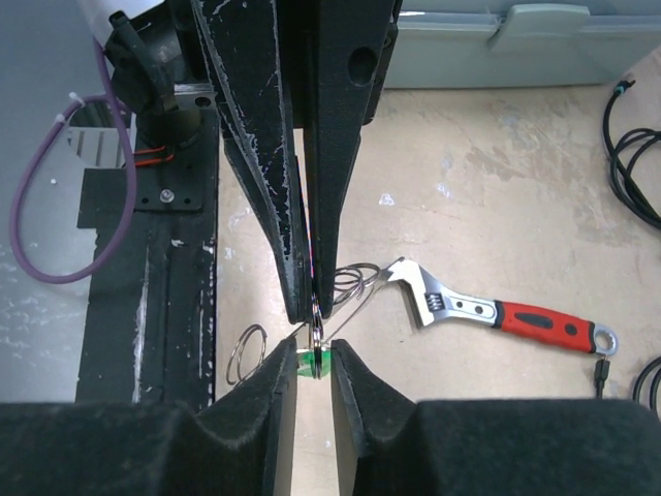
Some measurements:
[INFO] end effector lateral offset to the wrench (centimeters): 23.5 right
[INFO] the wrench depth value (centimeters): 44.5
